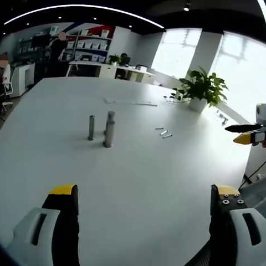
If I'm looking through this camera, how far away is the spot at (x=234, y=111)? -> roughly 1.67 m
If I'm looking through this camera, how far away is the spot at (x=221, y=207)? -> roughly 0.06 m
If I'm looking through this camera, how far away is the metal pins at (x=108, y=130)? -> roughly 0.26 m
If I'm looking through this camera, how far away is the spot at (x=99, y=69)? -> roughly 2.55 m
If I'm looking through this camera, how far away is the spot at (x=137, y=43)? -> roughly 4.46 m
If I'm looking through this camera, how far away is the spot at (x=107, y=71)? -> roughly 2.58 m
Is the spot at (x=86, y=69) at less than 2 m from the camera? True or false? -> false
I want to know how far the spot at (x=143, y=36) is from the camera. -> roughly 4.18 m
